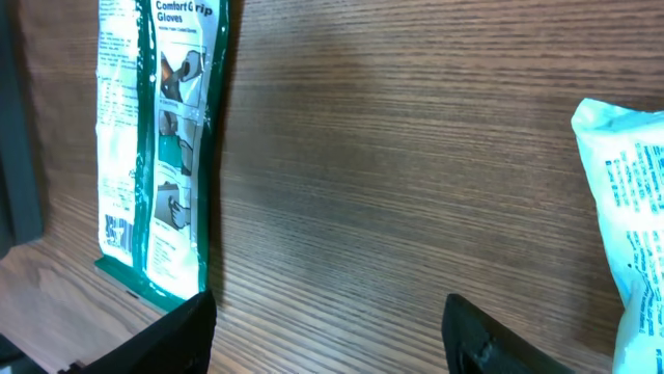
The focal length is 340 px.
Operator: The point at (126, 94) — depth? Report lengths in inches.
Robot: 10.1 in
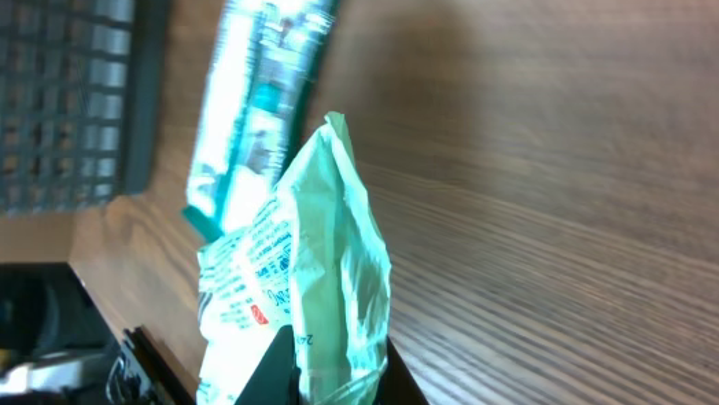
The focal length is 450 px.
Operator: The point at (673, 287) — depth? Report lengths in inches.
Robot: 6.5 in
